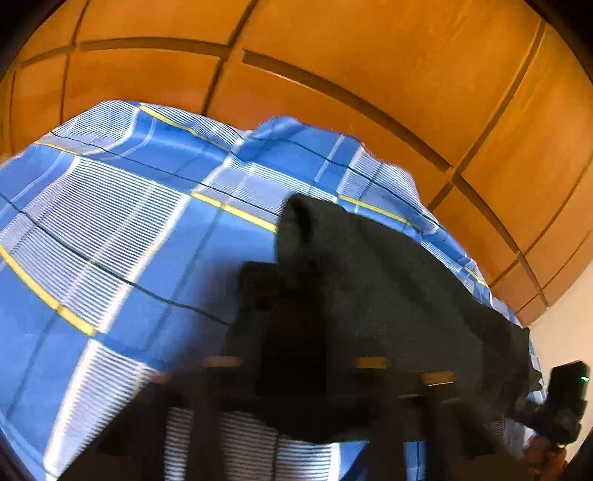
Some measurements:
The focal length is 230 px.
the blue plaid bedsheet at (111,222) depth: 16.1 centimetres
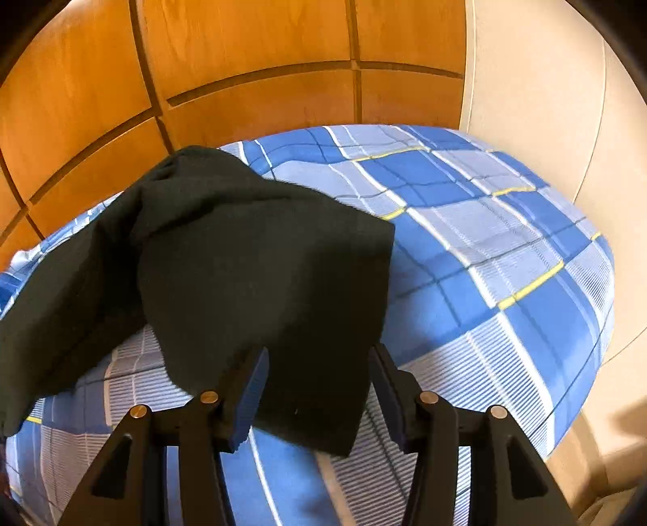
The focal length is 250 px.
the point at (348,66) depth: 35.1 centimetres
